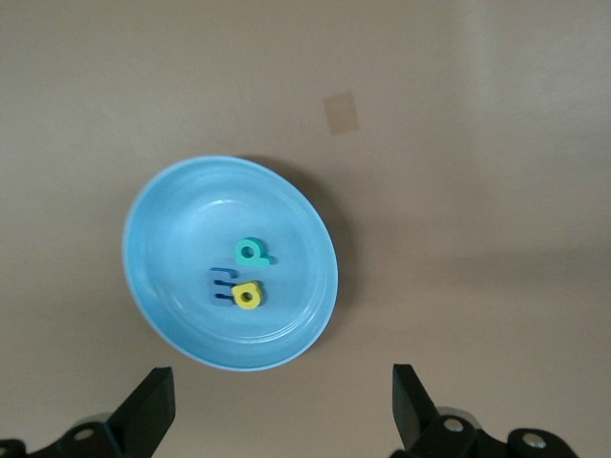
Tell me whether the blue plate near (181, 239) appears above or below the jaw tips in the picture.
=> Above
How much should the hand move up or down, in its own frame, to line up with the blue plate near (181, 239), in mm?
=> Up: 41 mm
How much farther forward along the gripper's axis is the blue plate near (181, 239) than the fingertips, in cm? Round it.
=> 18 cm
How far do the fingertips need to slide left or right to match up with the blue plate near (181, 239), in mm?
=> Left: 108 mm
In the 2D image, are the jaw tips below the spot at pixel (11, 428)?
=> No
